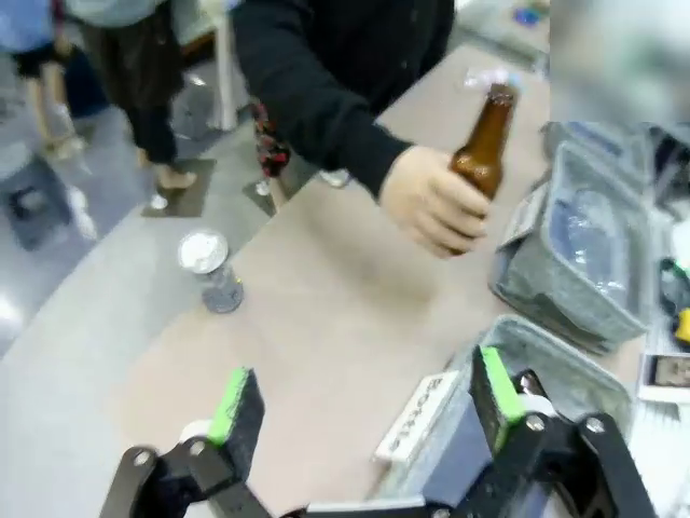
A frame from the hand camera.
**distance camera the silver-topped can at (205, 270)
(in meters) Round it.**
Approximately 0.37 meters

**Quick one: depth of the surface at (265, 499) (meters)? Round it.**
Approximately 0.35 meters

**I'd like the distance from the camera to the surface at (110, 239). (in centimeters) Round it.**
Approximately 154 centimeters

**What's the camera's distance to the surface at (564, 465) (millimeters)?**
Approximately 87 millimeters

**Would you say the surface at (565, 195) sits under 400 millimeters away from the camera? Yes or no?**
No

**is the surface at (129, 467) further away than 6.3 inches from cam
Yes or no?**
No

